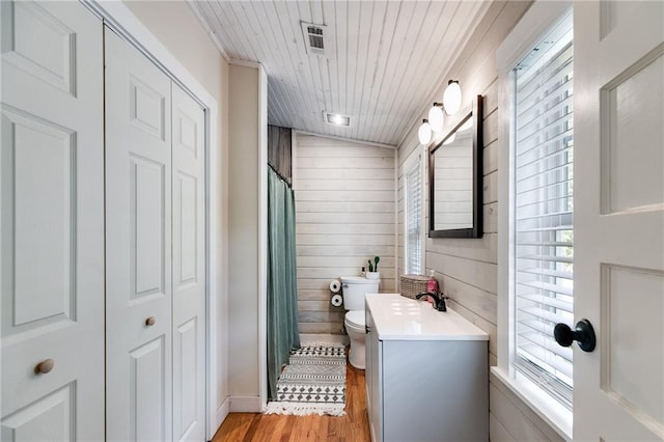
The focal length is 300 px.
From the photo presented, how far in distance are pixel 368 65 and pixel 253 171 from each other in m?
1.04

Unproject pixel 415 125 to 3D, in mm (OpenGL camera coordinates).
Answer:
(739, 850, -2656)

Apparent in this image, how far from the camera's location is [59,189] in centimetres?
87

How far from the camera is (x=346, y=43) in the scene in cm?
171

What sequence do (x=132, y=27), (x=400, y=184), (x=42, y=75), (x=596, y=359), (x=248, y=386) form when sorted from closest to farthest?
(x=596, y=359)
(x=42, y=75)
(x=132, y=27)
(x=248, y=386)
(x=400, y=184)

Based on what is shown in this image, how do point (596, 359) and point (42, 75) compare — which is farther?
point (42, 75)

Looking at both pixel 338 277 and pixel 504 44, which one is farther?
pixel 338 277

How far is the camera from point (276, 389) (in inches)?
90.1

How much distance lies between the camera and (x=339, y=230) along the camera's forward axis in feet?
11.3

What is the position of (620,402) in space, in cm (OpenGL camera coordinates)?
(56, -35, -58)

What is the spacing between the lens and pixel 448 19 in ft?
4.74

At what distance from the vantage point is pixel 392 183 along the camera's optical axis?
3453mm

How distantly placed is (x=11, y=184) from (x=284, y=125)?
8.86 ft

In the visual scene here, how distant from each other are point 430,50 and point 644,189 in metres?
1.48

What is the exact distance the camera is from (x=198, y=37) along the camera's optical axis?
1678 millimetres

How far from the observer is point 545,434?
0.93 metres

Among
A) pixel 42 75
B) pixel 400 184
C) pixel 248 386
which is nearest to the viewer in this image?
pixel 42 75

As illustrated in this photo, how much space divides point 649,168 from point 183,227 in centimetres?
168

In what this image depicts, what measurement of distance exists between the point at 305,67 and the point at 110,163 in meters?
1.45

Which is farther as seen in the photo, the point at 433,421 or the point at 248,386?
the point at 248,386

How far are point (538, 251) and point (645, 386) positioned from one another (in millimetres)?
548

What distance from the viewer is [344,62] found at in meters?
1.92

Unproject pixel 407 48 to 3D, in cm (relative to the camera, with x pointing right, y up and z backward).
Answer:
(42, 97, -169)
